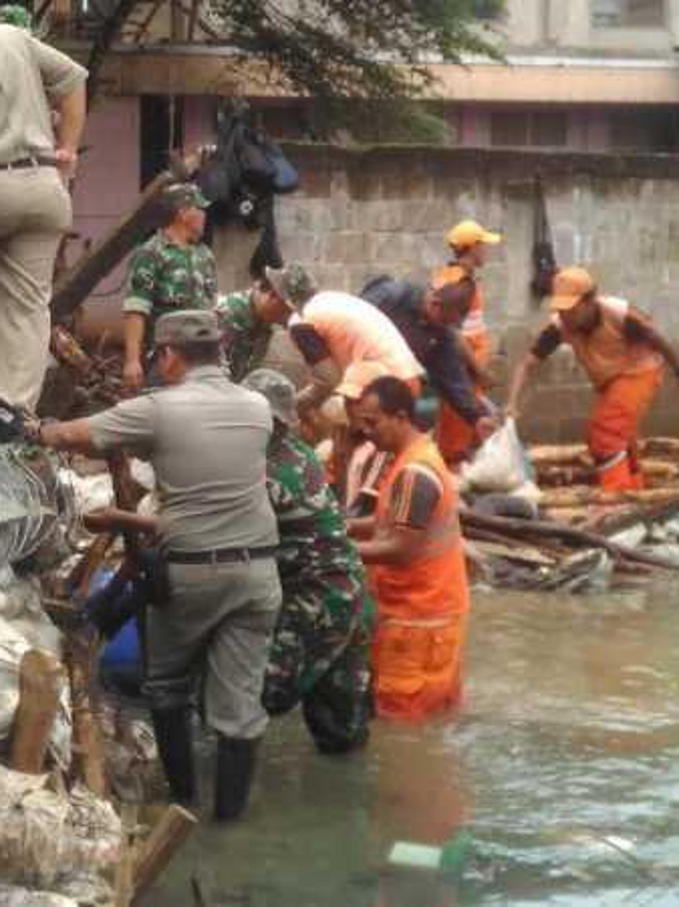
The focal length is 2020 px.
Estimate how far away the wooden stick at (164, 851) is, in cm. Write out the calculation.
Endpoints: (196, 816), (130, 904)
Actual span ≈ 30.4 cm
Span in pixels = √((196 - 130)² + (904 - 816)²) = 110 px
Depth = focal length · actual span / span in pixels = 2020 · 30.4 / 110 = 558.3 cm
